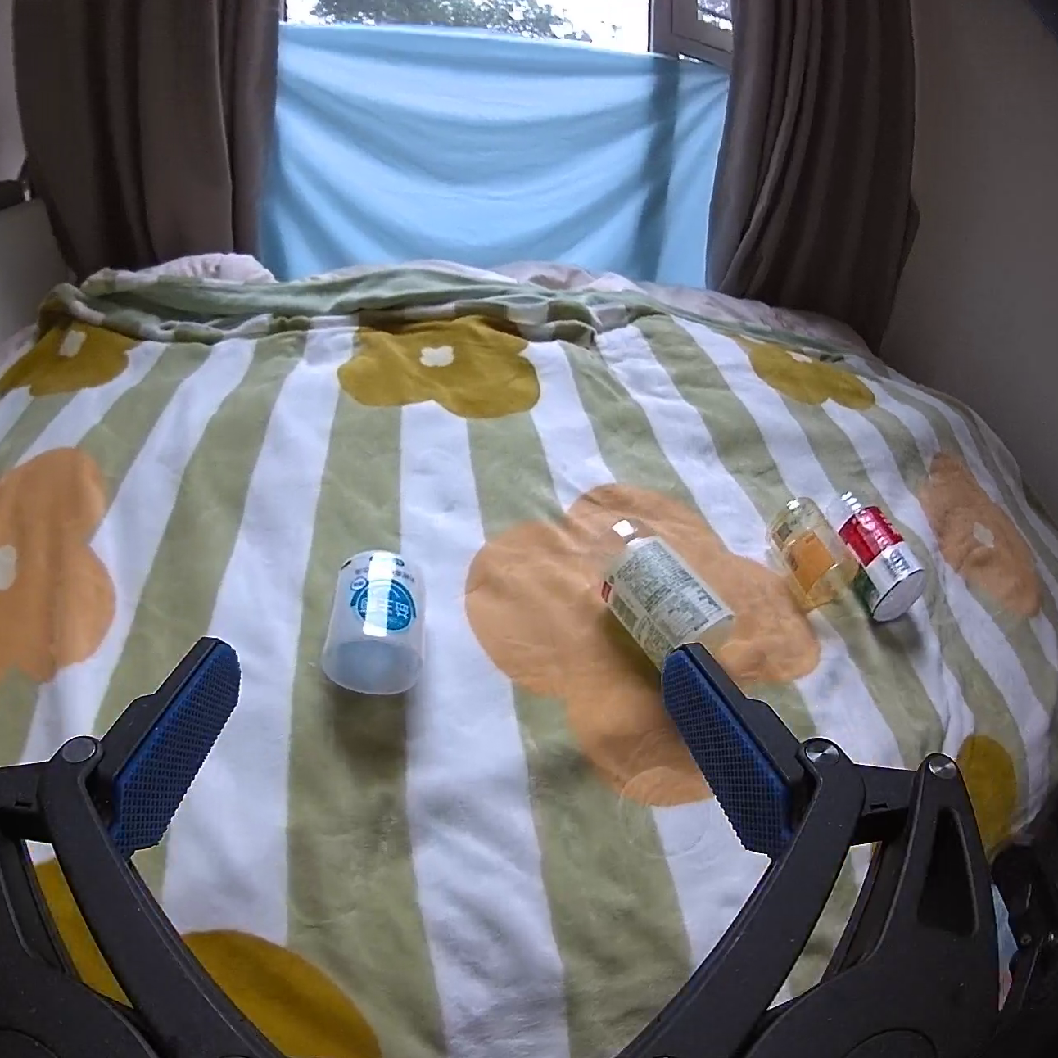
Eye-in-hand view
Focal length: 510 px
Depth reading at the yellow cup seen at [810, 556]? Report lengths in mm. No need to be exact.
333

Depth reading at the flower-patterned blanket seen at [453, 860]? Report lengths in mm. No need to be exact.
215

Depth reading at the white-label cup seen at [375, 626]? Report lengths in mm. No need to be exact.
269

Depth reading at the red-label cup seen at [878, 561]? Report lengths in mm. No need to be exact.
317

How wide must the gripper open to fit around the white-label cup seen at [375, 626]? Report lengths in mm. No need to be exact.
54

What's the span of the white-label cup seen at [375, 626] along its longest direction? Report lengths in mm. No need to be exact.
88

